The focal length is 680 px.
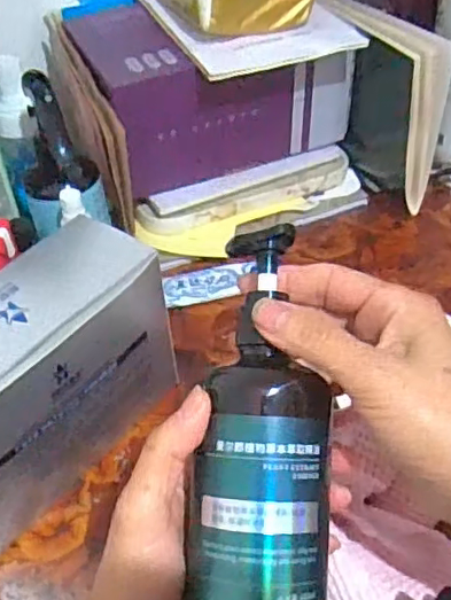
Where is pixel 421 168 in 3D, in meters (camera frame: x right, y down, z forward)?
(0.156, -0.104, 0.553)

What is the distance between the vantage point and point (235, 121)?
56.2cm

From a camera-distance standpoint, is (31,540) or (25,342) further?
(31,540)

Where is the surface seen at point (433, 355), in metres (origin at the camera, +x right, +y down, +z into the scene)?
(0.081, 0.022, 0.267)

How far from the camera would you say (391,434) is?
0.26 metres

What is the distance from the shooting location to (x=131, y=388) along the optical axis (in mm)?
414

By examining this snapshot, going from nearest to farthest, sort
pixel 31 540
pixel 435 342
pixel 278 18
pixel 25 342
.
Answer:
pixel 435 342 < pixel 25 342 < pixel 31 540 < pixel 278 18

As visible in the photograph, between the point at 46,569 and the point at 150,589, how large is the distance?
0.14 metres

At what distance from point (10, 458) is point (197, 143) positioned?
0.31 meters

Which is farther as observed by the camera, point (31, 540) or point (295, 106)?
point (295, 106)

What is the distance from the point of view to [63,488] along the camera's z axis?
1.316ft

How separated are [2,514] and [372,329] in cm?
22.9

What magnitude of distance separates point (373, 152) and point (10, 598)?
49.7cm

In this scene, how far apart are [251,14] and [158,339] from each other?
0.856 ft

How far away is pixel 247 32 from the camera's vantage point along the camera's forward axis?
530 mm

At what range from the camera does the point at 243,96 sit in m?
0.55

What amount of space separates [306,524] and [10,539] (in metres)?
0.20

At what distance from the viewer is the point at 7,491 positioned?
0.36 m

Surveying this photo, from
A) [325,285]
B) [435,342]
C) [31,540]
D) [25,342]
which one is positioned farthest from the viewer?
[31,540]

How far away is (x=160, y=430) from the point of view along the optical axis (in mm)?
274

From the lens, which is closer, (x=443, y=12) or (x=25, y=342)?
(x=25, y=342)

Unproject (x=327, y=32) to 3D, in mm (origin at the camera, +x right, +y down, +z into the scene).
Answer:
(79, -206, 544)

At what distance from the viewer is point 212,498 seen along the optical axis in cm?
27.6
